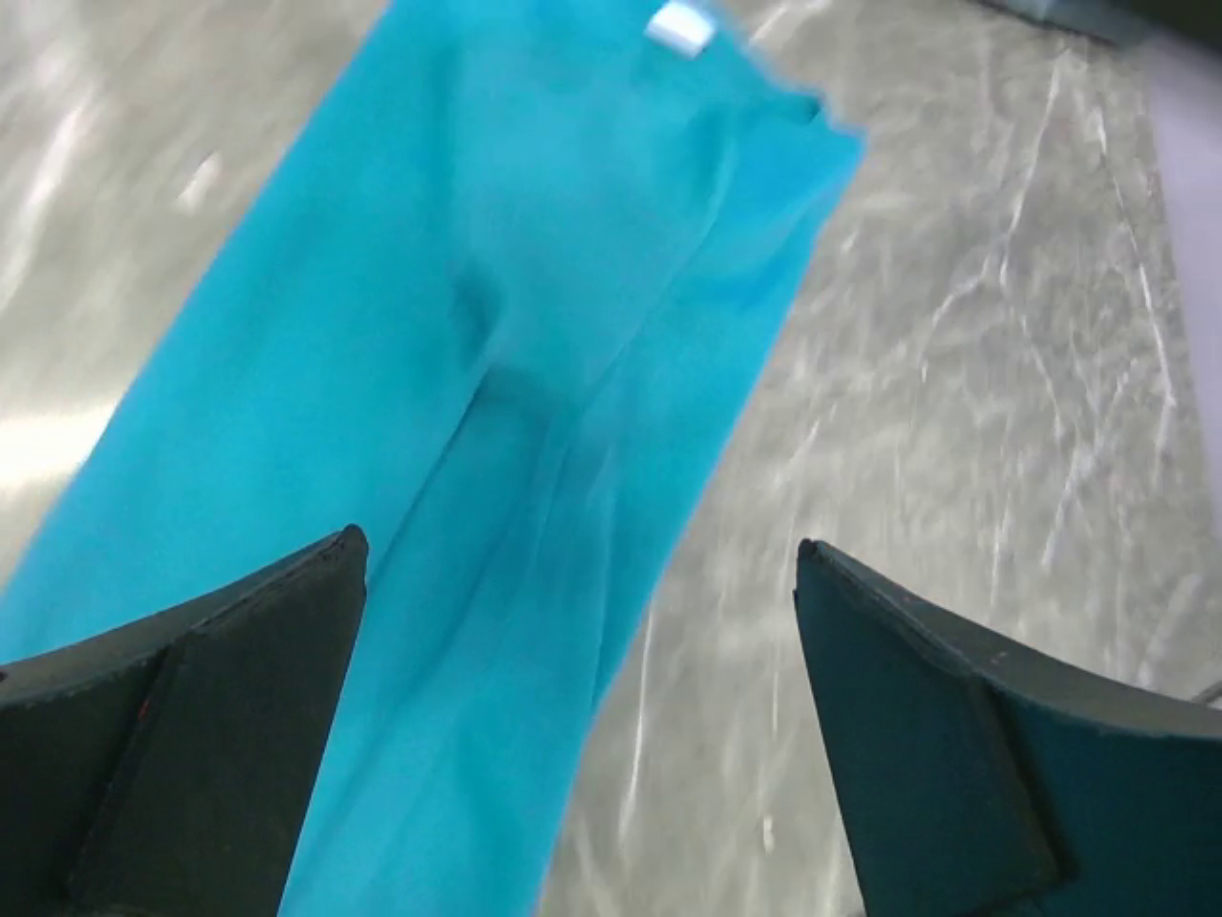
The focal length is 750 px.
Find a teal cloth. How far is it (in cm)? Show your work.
Location: (478, 339)
Edges: (173, 327), (672, 545)
Size in the image = sqrt((672 - 173)^2 + (545 - 327)^2) = 545 px
Actual size ≈ 22.1 cm
Depth = focal length * actual size / size in the image = 750 * 22.1 / 545 = 30.4 cm
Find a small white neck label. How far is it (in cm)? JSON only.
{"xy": [694, 27], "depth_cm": 35.3}
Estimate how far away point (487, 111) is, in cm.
31.6
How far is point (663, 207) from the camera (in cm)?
34.9
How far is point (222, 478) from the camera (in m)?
0.27
